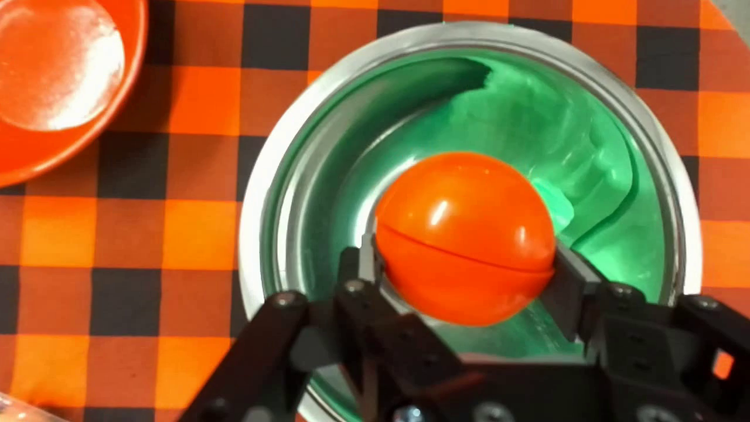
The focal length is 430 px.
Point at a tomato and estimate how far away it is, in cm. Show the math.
Position in the image: (466, 235)
Edge pixels: (419, 163), (513, 315)
Apparent span = √((513 - 419)² + (315 - 163)²) = 179 px
True span ≈ 6.3 cm
Depth = focal length × true span / apparent span = 430 × 6.3 / 179 = 15.1 cm
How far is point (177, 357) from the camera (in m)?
0.249
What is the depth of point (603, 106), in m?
0.193
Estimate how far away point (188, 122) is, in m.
0.254
